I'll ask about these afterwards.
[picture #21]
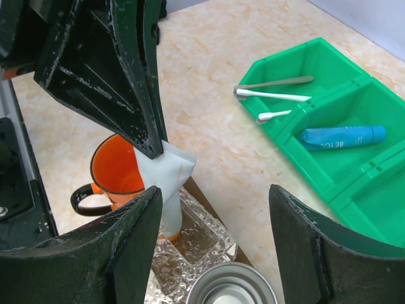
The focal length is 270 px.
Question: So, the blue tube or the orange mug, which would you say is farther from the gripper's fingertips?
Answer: The blue tube.

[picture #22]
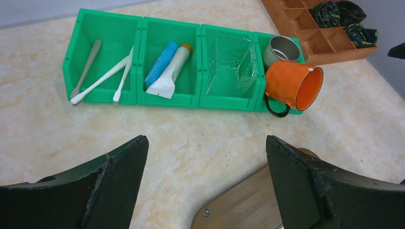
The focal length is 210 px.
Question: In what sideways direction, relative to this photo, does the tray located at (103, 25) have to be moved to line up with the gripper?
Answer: Right.

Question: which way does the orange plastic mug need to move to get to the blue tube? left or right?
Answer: Left.

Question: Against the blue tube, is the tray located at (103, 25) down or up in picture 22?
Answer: Up.

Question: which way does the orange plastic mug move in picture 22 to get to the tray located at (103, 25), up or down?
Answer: Up.

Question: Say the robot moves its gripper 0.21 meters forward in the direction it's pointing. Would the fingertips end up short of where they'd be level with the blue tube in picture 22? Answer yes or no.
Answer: Yes.

